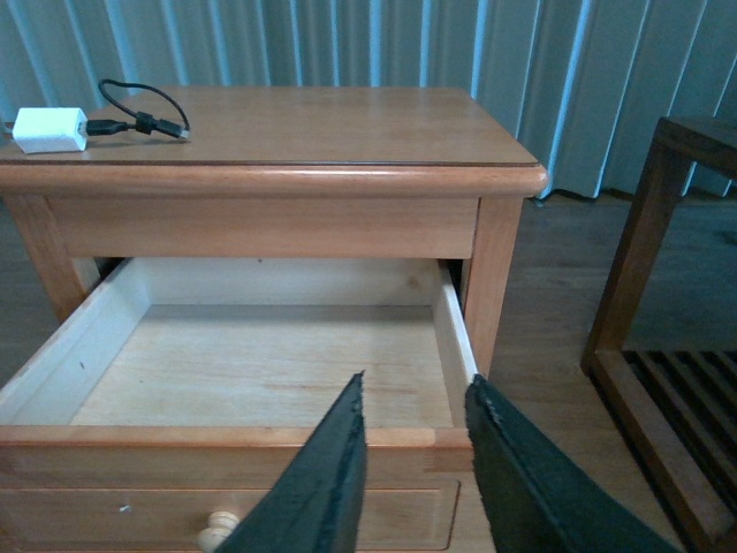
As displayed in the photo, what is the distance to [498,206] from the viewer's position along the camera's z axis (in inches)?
15.43

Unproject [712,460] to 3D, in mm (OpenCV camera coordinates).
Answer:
(481, 250, 637)

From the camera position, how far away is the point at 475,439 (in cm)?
9.1

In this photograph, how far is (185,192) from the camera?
1.236ft

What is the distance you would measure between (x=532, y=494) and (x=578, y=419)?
32.09 inches

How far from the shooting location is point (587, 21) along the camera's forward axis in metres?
1.308

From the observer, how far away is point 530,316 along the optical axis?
1.039 metres

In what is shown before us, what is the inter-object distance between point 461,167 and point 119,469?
0.317m

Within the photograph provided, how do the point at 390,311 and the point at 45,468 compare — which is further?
the point at 390,311

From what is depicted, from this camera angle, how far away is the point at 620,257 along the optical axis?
0.746m

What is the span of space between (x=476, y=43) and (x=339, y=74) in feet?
1.373

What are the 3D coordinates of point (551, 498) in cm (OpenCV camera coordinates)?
(2.5, 3.0, 6.4)

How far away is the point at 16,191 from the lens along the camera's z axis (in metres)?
0.376

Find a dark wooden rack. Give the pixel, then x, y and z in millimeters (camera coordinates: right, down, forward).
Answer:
[638,242], at (421, -62, 713)

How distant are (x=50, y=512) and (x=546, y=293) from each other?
105.3cm

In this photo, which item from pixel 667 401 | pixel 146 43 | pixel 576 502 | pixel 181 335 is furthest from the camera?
pixel 146 43

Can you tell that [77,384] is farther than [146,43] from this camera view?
No

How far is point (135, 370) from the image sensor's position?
45.0 cm
